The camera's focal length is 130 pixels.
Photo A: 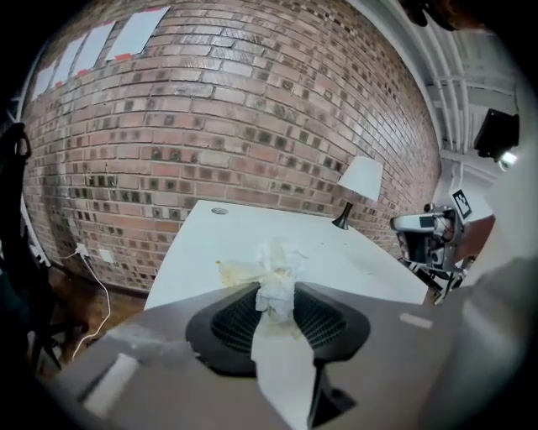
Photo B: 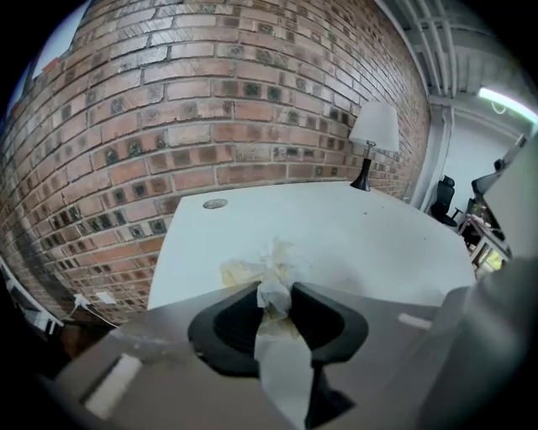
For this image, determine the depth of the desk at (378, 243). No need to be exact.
19 cm
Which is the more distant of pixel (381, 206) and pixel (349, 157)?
Pixel (349, 157)
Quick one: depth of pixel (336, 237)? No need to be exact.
20 cm
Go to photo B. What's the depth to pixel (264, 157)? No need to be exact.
38 cm
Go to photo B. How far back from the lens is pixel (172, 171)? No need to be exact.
28 cm
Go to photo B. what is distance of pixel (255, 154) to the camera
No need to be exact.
36 cm
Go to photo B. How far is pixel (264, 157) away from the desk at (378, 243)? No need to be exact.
37 cm
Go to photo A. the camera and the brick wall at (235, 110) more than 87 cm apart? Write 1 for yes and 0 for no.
0
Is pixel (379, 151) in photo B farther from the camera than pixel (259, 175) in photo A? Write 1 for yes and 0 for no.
1
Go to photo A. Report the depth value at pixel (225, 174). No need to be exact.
47 cm
